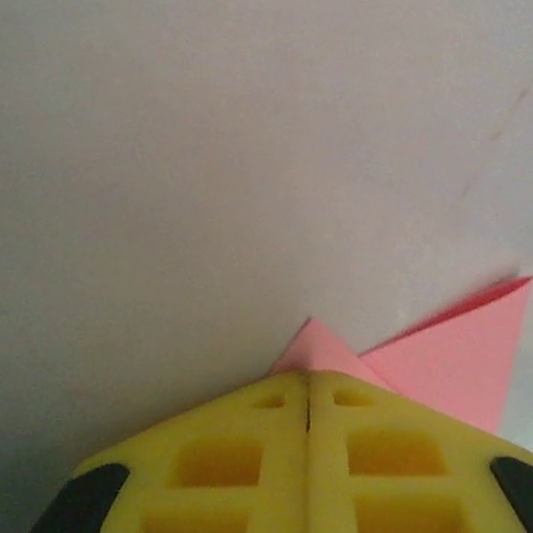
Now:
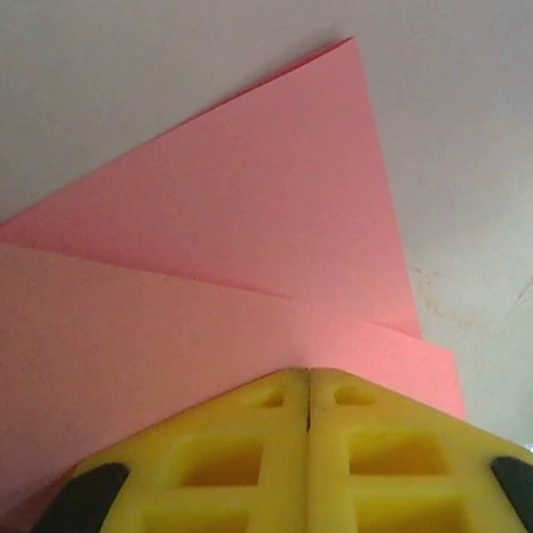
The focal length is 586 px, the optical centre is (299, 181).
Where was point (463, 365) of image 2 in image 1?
hidden
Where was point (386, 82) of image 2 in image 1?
[528, 336]
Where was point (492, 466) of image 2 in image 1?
on the gripper
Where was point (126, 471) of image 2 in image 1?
on the gripper
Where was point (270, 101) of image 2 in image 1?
[479, 353]
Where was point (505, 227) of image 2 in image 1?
out of view
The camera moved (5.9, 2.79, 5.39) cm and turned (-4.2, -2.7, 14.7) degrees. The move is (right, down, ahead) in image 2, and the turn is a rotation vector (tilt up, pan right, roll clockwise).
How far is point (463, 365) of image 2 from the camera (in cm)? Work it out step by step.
Match in image 1: hidden, so can't triangulate
Depth ~ 13.1 cm
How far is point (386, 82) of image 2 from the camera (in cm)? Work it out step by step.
Match in image 1: (528, 336)
Lens distortion: small
Without the rotation = (528, 336) rotated by (4.2, 2.7, -14.7) degrees = (584, 227)
Shift in x = 584 - 386 = 198 px
Pixels from centre = 584 - 299 = 285 px
Depth = (focal length * move right - pixels from centre * move ahead) / shift = (586 * 5.9 - 285 * 5.39) / 198 = (3457.4 - 1536.15) / 198 = 1921.25 / 198 = 9.7 cm
